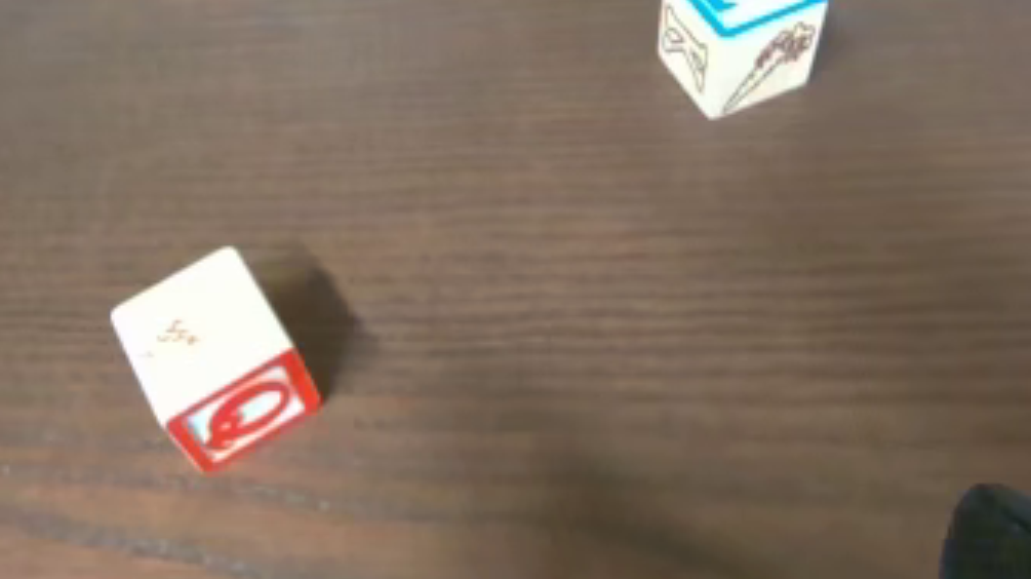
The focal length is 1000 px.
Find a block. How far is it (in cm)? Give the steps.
Position in the image: (210, 349)
Edges: (167, 277), (260, 444)
Apparent size = √((260 - 167)² + (444 - 277)²) = 191 px
True size ≈ 4.1 cm
Depth = focal length · true size / apparent size = 1000 · 4.1 / 191 = 21.5 cm
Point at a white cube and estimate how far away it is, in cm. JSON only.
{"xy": [743, 16], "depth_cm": 23.7}
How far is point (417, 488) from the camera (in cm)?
21.1
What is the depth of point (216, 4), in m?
0.306
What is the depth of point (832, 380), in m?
0.215
